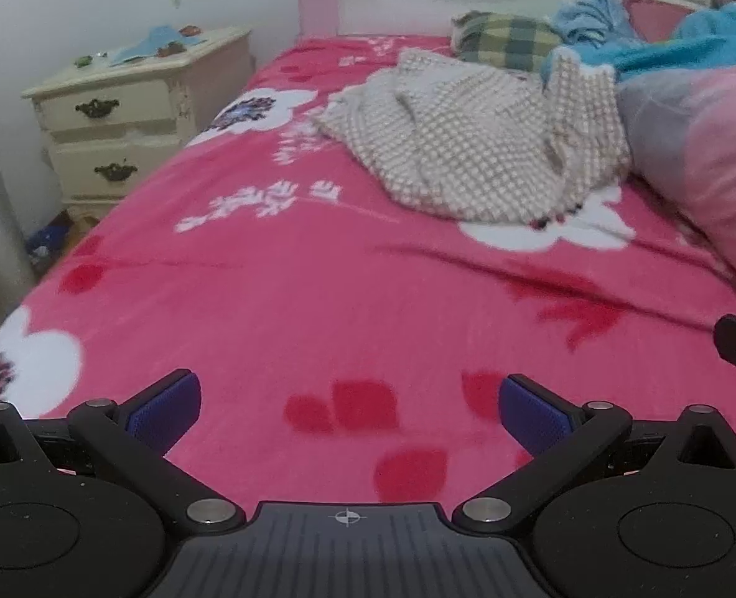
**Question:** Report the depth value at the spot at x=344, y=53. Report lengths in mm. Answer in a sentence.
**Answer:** Seen from the camera, the spot at x=344, y=53 lies at a depth of 915 millimetres.

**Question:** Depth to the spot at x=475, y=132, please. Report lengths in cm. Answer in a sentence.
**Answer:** The spot at x=475, y=132 sits 50.7 centimetres from the camera.

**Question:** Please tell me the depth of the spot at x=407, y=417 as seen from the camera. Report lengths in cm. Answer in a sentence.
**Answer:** The camera is separated from the spot at x=407, y=417 by 30.0 centimetres.

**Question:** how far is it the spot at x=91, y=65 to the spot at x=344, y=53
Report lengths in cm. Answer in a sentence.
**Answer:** The segment joining the spot at x=91, y=65 and the spot at x=344, y=53 has a length of 69.9 centimetres.

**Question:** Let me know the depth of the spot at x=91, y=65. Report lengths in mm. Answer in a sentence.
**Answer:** The camera sees the spot at x=91, y=65 at a depth of 974 millimetres.

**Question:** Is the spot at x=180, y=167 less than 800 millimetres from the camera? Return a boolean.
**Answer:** true

